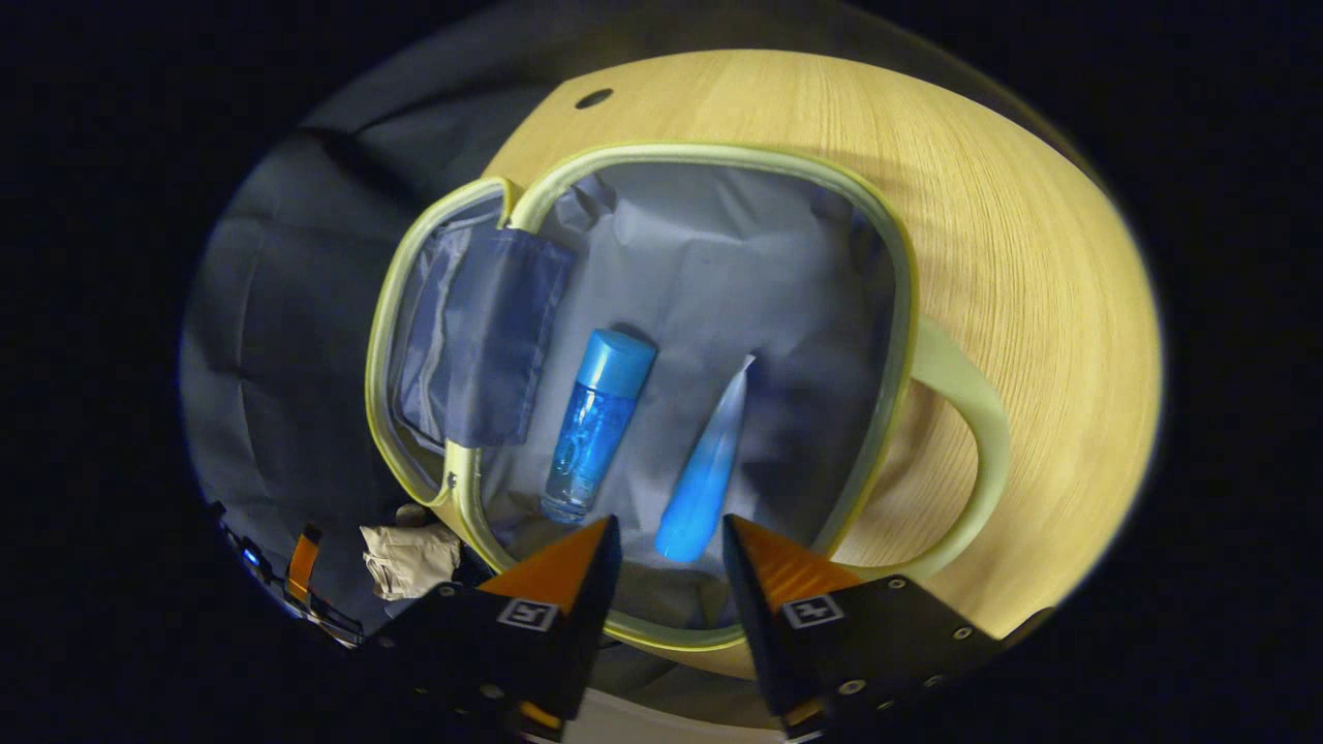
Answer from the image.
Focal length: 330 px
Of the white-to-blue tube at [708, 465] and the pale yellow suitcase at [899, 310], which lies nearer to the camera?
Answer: the pale yellow suitcase
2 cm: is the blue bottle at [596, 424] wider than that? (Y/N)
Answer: Y
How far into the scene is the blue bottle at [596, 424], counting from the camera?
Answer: about 18.0 cm
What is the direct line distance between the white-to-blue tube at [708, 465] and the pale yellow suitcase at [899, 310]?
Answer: about 11.5 cm
